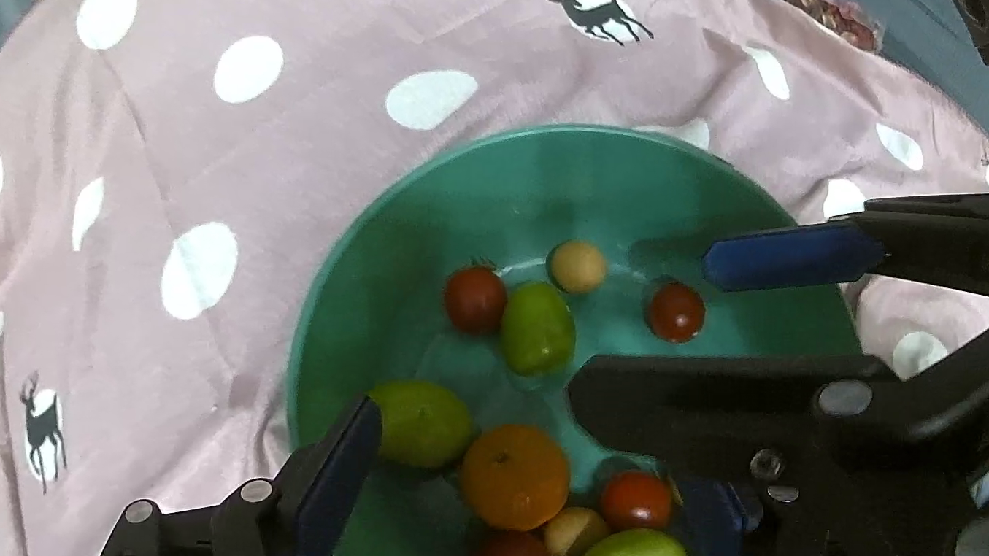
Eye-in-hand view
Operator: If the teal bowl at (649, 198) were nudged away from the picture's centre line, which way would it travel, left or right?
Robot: Right
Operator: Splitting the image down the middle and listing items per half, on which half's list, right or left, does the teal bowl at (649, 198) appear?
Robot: Right
